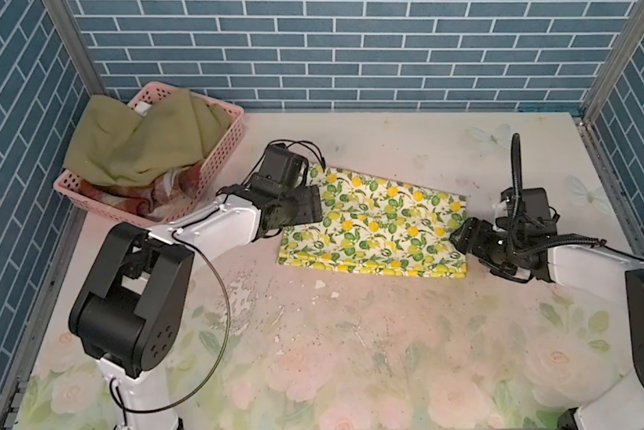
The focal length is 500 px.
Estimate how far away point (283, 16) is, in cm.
107.1
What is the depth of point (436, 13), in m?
1.067
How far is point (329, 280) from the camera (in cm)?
96.1
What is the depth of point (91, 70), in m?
1.155
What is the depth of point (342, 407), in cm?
81.4
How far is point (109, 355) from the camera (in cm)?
50.2
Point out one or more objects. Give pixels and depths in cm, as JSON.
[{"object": "pink perforated plastic basket", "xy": [65, 184], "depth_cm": 102.0}, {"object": "olive green skirt", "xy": [109, 142], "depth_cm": 108.8}, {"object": "red patterned skirt", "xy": [177, 186], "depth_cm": 94.1}]
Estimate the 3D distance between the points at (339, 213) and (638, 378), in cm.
61.8
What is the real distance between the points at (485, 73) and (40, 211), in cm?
100.2
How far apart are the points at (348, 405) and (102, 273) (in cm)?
49.1
